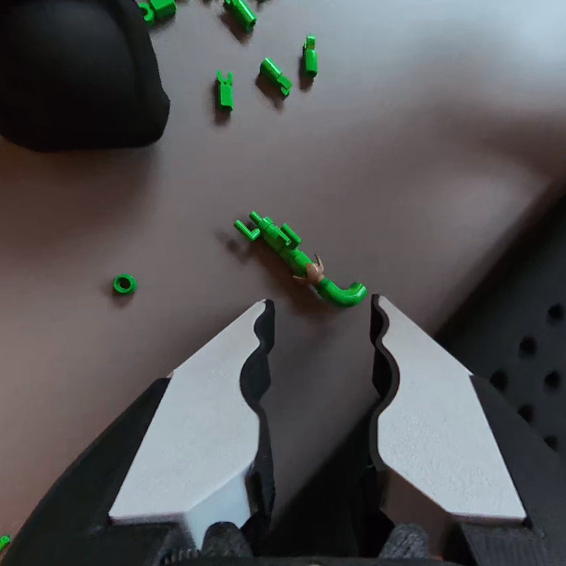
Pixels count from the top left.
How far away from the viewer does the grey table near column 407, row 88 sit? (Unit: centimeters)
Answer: Roughly 18 centimeters.
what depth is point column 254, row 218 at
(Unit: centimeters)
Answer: Depth: 16 centimeters.
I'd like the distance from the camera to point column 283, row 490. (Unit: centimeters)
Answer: It's 15 centimeters away.
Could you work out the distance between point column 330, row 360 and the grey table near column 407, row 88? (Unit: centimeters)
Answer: Estimated: 13 centimeters.
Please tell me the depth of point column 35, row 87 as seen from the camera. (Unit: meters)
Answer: Close to 0.12 meters.
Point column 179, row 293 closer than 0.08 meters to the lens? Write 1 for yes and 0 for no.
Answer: 0
